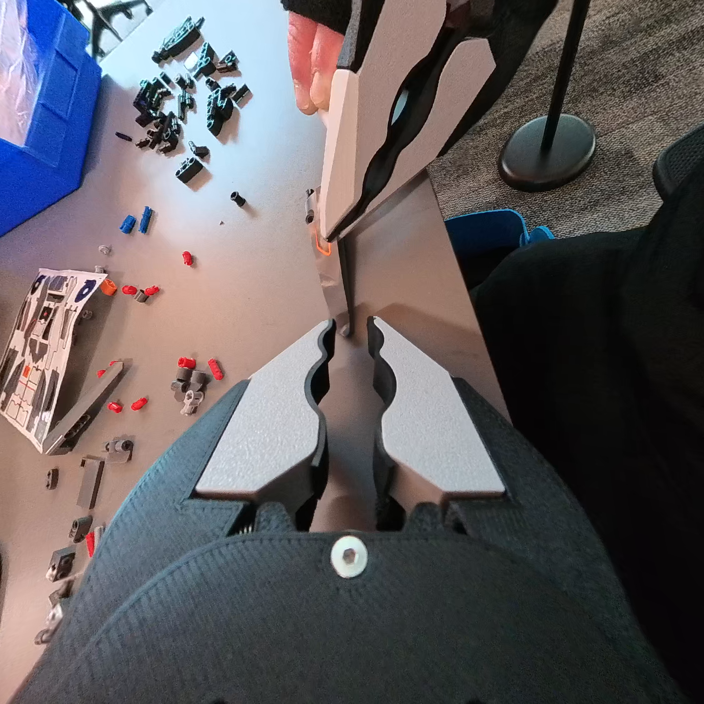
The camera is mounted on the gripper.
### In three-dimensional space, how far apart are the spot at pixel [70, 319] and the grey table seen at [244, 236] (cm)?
roughly 17 cm

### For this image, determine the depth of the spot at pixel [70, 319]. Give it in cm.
roughly 24 cm

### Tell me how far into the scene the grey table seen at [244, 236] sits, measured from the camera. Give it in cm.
roughly 21 cm

